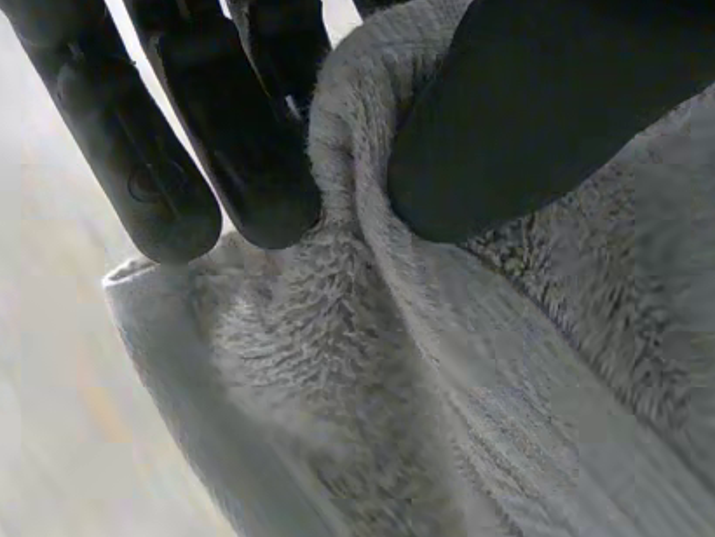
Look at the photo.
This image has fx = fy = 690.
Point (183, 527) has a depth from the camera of 54.4 centimeters.
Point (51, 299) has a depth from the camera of 61.4 centimeters.
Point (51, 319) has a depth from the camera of 60.7 centimeters.
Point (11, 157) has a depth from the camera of 66.3 centimeters.
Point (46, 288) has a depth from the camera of 61.8 centimeters.
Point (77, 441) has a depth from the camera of 57.0 centimeters.
